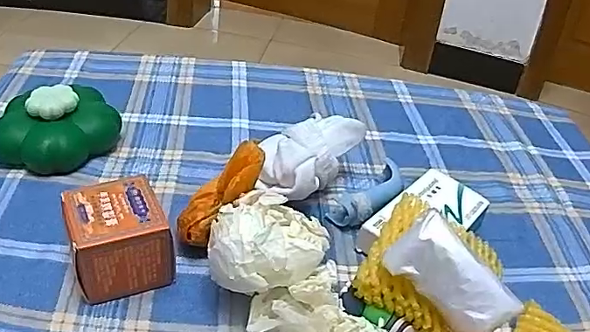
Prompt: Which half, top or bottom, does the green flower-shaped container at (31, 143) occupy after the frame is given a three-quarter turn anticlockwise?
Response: top

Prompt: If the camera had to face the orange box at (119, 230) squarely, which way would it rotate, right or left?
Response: left

